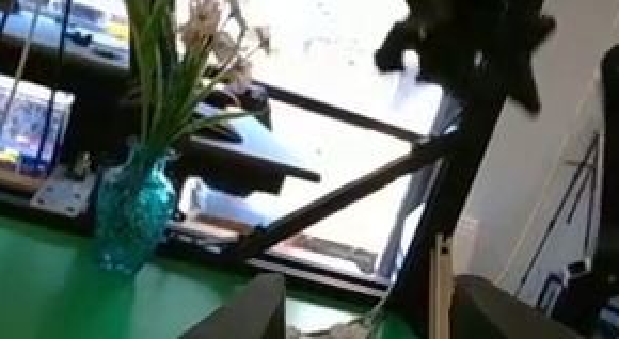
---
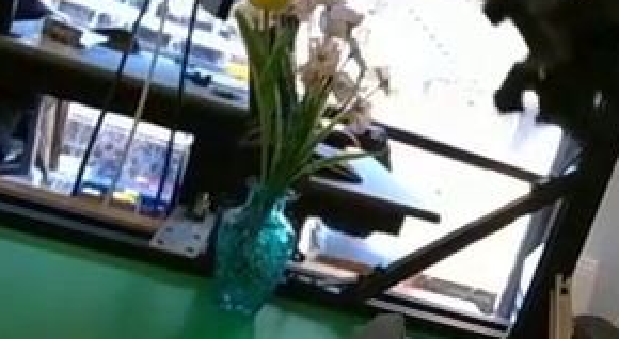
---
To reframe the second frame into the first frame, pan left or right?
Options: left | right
right
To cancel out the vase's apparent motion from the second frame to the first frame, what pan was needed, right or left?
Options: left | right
left
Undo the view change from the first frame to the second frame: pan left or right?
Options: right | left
right
